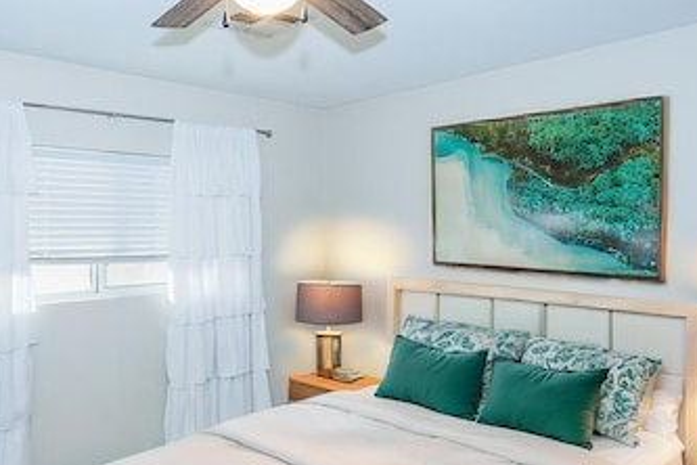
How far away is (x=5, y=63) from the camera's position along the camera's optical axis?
3.11 m

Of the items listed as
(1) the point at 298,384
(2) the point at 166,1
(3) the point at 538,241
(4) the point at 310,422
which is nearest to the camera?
(2) the point at 166,1

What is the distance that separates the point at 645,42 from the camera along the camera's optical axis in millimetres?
2972

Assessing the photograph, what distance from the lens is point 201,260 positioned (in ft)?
12.6

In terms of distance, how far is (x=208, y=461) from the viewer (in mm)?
2403

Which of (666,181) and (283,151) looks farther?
(283,151)

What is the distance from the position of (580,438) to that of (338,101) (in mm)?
2768

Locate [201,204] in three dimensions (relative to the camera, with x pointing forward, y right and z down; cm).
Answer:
(385, -96, -19)

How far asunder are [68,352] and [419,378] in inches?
78.4

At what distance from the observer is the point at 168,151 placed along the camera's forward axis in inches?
148

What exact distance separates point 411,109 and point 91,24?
6.94 feet

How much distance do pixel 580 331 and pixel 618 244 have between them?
0.50m

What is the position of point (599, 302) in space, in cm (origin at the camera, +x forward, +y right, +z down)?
(312, 128, 35)

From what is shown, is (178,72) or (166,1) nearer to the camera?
(166,1)

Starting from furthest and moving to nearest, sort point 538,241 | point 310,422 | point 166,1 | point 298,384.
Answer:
point 298,384 → point 538,241 → point 310,422 → point 166,1

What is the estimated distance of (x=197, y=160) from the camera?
385cm

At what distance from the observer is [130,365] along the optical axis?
3637 millimetres

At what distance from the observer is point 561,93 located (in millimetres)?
3297

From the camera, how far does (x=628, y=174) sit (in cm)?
304

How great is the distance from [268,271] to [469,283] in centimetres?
145

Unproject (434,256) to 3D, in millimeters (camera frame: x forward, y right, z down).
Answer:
(3930, 554, 151)

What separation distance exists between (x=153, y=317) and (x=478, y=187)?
2.17m
